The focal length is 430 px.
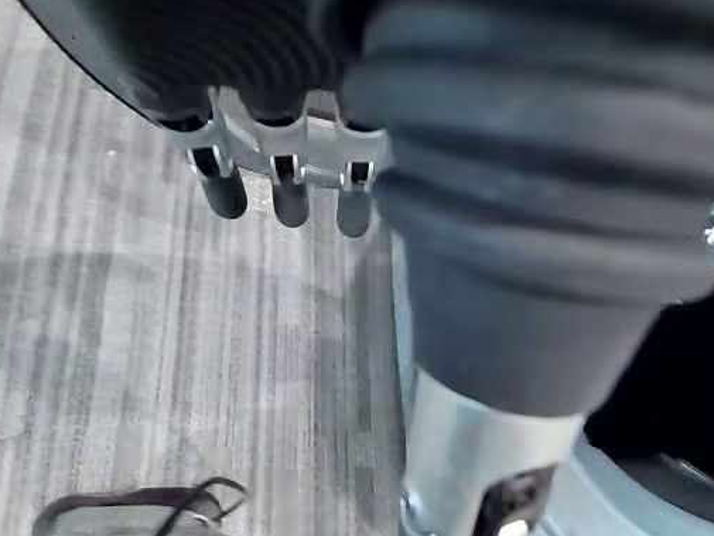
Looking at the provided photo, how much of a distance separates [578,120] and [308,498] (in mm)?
618

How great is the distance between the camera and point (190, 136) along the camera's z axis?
0.13 meters

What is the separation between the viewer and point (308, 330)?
64.6cm

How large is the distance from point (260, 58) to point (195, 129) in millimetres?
62

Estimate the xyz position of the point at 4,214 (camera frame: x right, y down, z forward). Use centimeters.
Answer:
(-46.0, -6.9, 55.8)

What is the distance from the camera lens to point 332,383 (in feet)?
2.06

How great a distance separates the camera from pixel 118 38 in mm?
73

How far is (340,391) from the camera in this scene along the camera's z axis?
629 mm

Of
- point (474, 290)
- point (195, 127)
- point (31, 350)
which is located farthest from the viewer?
point (31, 350)

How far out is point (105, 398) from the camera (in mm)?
522

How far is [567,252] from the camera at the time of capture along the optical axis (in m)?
0.05

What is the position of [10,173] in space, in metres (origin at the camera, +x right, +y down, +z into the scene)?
(-0.465, -0.126, 0.579)

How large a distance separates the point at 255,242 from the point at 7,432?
38.6 centimetres

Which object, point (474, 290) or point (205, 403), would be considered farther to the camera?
point (205, 403)

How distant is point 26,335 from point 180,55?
59.3 cm

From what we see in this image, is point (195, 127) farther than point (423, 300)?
Yes

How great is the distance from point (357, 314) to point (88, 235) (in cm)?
39.7

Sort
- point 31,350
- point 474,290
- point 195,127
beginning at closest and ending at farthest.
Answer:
point 474,290 < point 195,127 < point 31,350

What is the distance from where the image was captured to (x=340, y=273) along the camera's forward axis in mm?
699

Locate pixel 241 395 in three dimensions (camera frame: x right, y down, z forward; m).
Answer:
(-0.162, 0.178, 0.578)

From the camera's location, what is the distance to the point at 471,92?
2.02 inches

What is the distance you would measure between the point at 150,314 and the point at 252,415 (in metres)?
0.20
